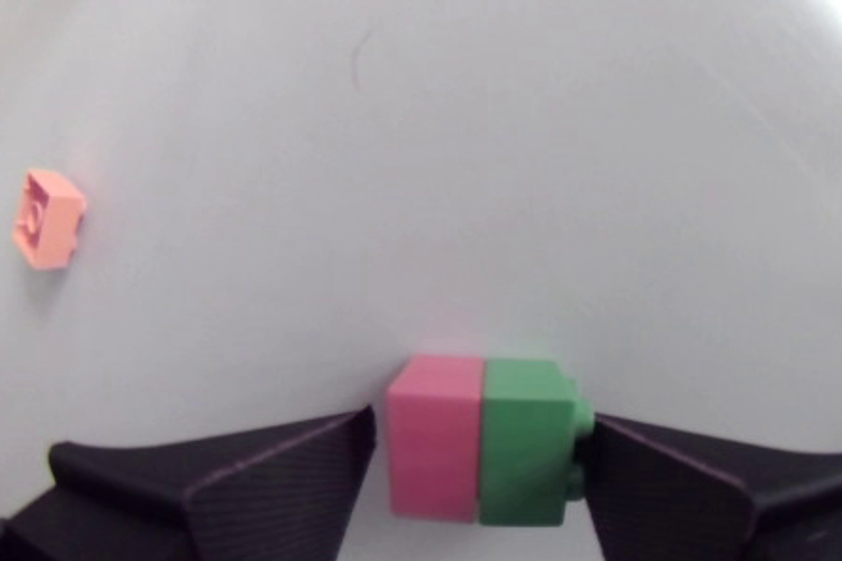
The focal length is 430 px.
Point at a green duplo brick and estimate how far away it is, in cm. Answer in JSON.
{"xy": [535, 416], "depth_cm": 8.0}
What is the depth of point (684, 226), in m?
0.10
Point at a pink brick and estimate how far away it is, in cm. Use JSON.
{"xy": [436, 392], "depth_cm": 8.3}
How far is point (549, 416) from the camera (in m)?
0.08
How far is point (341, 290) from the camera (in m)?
0.11
